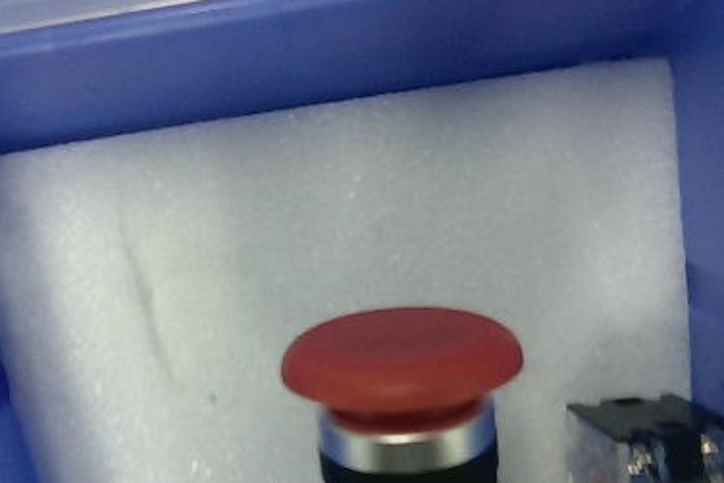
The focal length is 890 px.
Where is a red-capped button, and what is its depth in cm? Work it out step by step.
Position in the image: (391, 364)
Edge pixels: (284, 379), (521, 349)
Size in the image = √((521 − 284)² + (379 − 349)²) = 239 px
Actual size ≈ 4.0 cm
Depth = focal length × actual size / size in the image = 890 × 4.0 / 239 = 14.9 cm
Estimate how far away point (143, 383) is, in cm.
21.9
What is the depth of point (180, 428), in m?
0.222
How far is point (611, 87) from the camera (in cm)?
20.6
